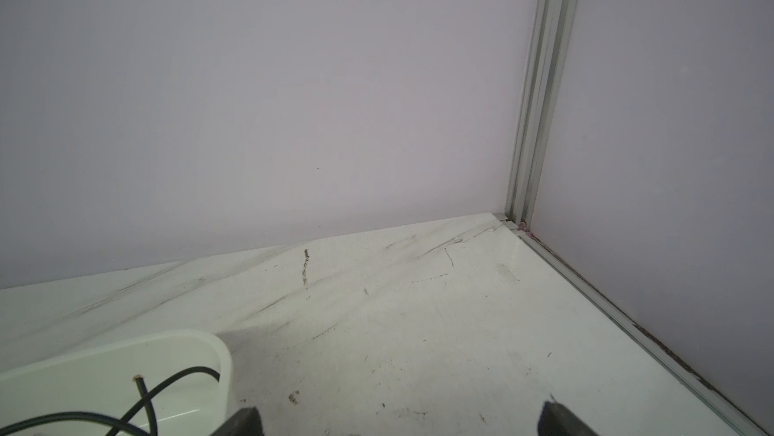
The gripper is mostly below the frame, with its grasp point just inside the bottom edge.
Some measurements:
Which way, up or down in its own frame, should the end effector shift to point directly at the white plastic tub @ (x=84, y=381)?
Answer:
down
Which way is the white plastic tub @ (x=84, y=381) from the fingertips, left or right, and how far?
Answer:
189 mm left
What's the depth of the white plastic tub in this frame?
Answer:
178 mm
